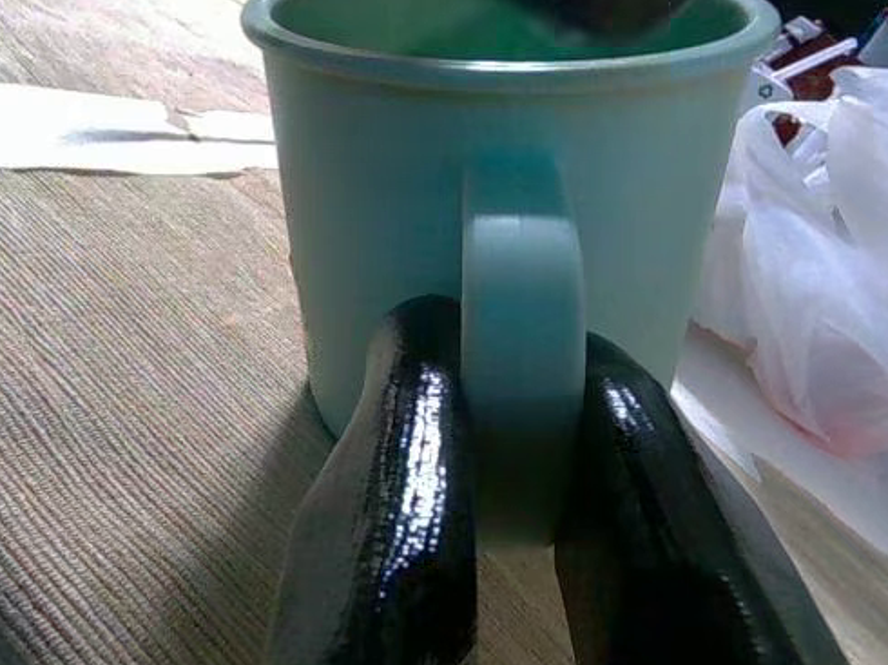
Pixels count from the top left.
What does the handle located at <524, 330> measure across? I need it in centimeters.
1.2

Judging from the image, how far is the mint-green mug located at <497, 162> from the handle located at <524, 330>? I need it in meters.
0.027

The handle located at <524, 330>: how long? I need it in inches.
1.8

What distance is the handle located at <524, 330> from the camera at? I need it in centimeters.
7.2

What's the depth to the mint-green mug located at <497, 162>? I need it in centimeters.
9.0

